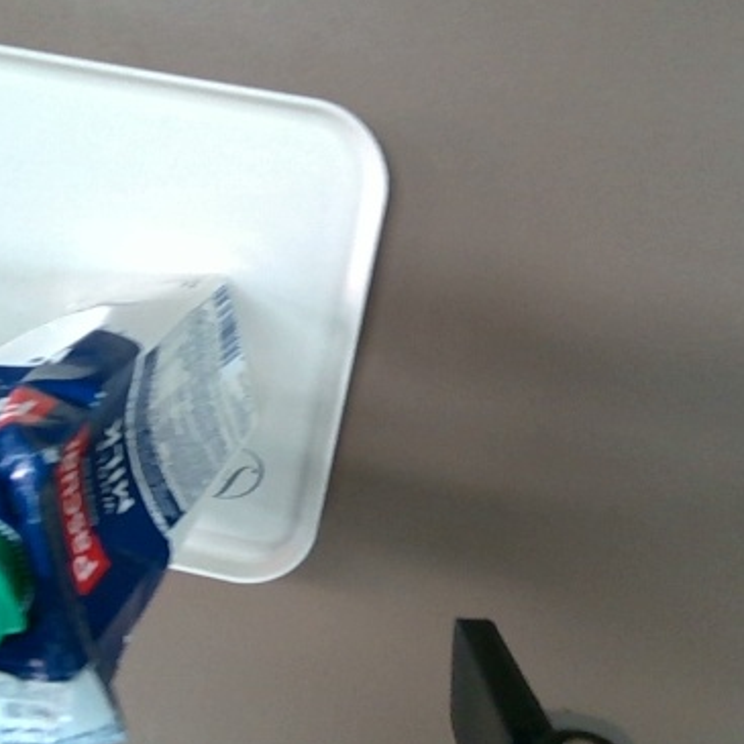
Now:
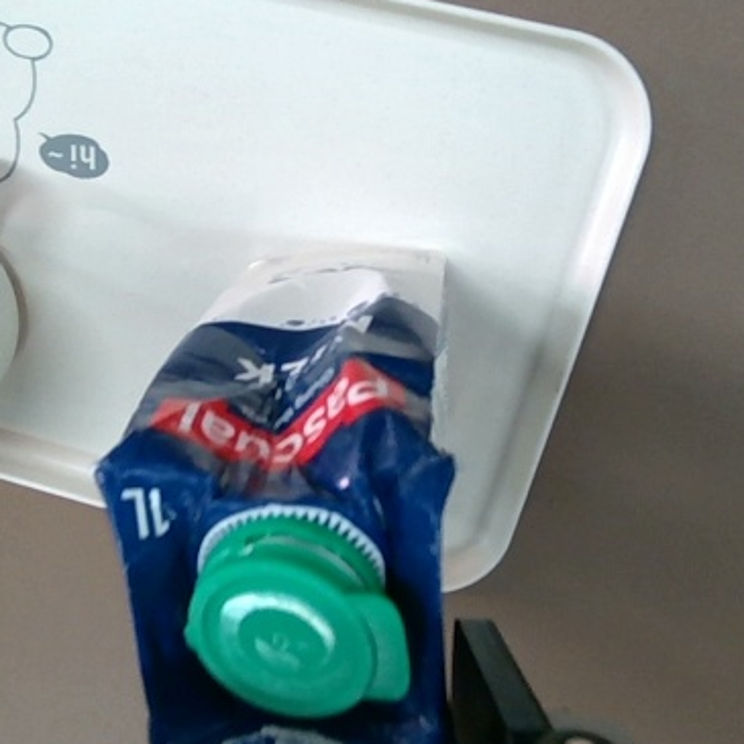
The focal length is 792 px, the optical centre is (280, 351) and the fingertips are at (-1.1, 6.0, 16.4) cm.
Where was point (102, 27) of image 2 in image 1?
out of view
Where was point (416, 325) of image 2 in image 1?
[105, 350]
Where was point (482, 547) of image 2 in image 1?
[298, 536]
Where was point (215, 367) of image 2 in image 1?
out of view
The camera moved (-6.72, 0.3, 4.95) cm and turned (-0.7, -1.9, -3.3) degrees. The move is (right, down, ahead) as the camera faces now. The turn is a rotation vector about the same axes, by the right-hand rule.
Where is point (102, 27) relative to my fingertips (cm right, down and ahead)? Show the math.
Same point in image 1: out of view, so can't triangulate
Depth by eye ≈ 29.1 cm
Right of the camera = (x - centre x) * depth / focal length = (102 - 280) * 29.1 / 792 = -6.5 cm
Down from the camera = (y - centre y) * depth / focal length = (27 - 351) * 29.1 / 792 = -11.9 cm
Offset = (right, down, depth) - fingertips = (-6.5, -11.9, 29.1) - (-1.1, 6.0, 16.4) = (-5.4, -17.9, 12.7) cm
Between the fingers? no
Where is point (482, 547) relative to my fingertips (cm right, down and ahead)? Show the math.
Same point in image 1: (298, 536)
Lens distortion: small
Without the rotation = (298, 536) rotated by (0.7, 1.9, 3.3) degrees = (314, 528)
Parallax in x = 314 - 482 = -168 px
Pixels from centre = 314 - 280 = 34 px
Depth = (focal length * move right - pixels from centre * move ahead) / parallax = (792 * (-6.72) - 34 * 4.95) / (-168) = (-5322.24 - 168.3) / (-168) = -5490.54 / (-168) = 32.7 cm
Right of the camera = (x - centre x) * depth / focal length = (482 - 280) * 32.7 / 792 = 8.3 cm
Down from the camera = (y - centre y) * depth / focal length = (547 - 351) * 32.7 / 792 = 8.1 cm
Offset = (right, down, depth) - fingertips = (8.3, 8.1, 32.7) - (-1.1, 6.0, 16.4) = (9.4, 2.1, 16.3) cm
Between the fingers? no
